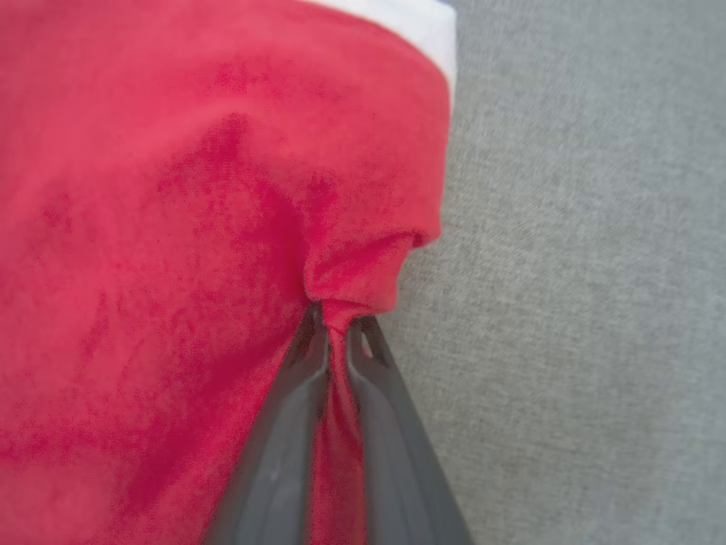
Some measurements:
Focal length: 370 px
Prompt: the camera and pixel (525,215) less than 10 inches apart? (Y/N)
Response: Y

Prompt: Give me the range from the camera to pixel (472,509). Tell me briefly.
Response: Pixel (472,509) appears at a camera distance of 4.2 inches.

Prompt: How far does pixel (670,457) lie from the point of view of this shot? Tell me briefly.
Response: The z-distance from the camera to pixel (670,457) is 4.3 inches.

